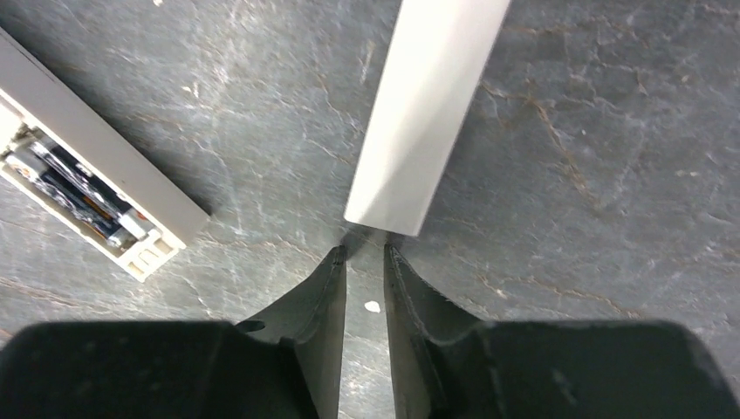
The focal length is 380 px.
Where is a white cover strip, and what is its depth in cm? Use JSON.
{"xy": [428, 113], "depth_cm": 12.2}
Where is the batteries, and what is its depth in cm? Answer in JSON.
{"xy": [83, 196], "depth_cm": 12.6}
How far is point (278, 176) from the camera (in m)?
0.140
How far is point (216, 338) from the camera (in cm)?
3.4
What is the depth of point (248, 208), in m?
0.147
